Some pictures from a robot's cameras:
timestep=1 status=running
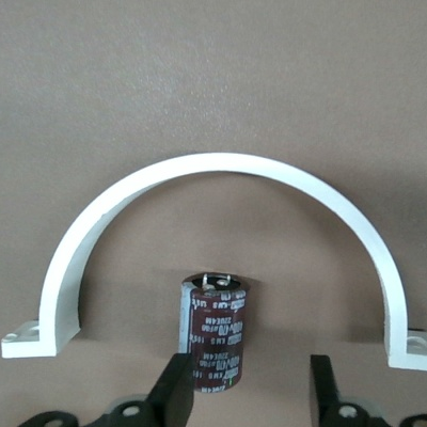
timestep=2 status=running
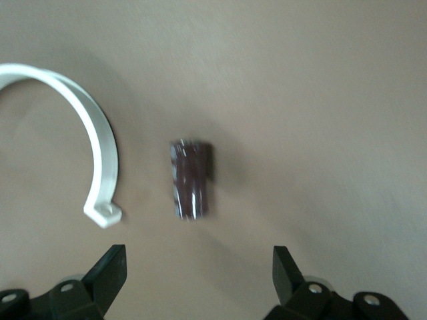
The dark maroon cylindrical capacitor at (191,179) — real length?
0.064 meters end to end.
